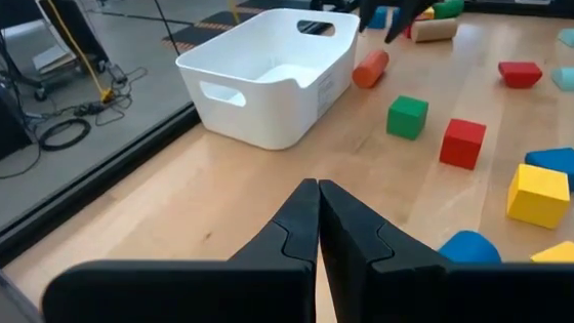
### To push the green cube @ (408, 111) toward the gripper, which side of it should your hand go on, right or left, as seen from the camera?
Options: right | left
right

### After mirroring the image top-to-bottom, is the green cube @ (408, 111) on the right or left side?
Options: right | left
right

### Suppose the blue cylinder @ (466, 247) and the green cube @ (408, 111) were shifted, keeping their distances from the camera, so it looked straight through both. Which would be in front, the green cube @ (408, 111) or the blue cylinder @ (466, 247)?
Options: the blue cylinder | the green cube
the blue cylinder

